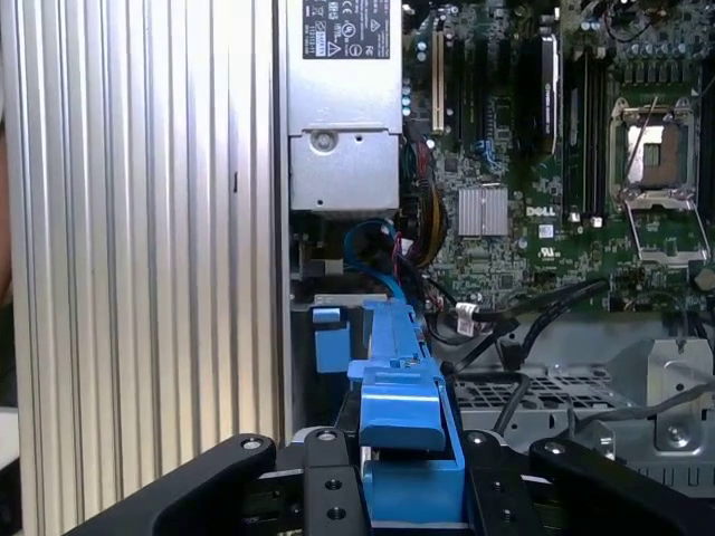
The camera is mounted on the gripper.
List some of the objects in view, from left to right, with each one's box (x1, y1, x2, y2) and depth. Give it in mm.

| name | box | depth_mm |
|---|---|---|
| corrugated metal panel | [0, 0, 283, 536] | 415 |
| silver power supply | [287, 0, 402, 219] | 248 |
| black cable | [397, 253, 427, 303] | 323 |
| green computer motherboard | [403, 0, 715, 310] | 380 |
| black cable | [426, 315, 474, 346] | 408 |
| black cable | [442, 318, 518, 376] | 380 |
| corrugated metal panel | [458, 186, 508, 237] | 389 |
| black cable | [471, 278, 606, 323] | 395 |
| black cable | [522, 278, 610, 361] | 265 |
| black cable | [565, 393, 576, 440] | 284 |
| black cable | [575, 381, 715, 433] | 287 |
| black cable | [688, 312, 711, 344] | 408 |

